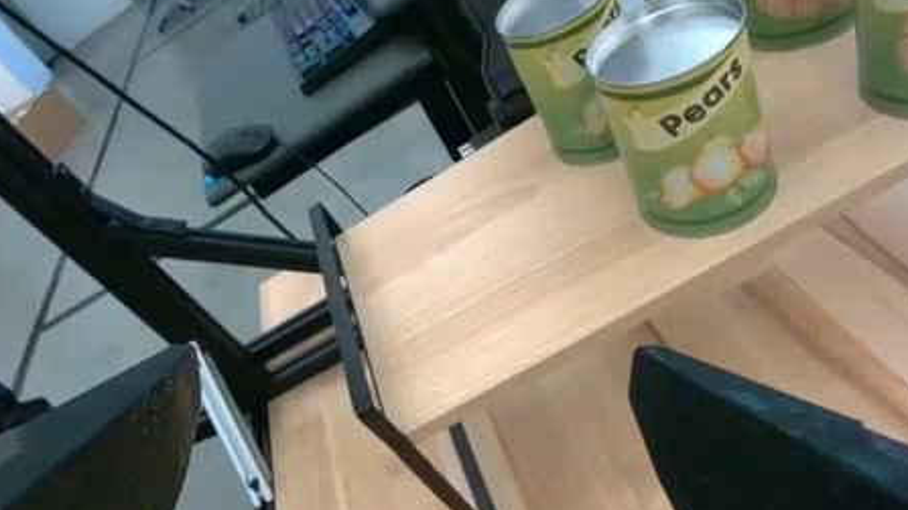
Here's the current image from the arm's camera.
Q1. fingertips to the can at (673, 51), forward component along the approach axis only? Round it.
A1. 20 centimetres more.

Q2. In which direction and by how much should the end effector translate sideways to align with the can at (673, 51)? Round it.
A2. I'd say 12 centimetres to the right.

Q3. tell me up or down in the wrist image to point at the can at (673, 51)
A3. In the picture, up.

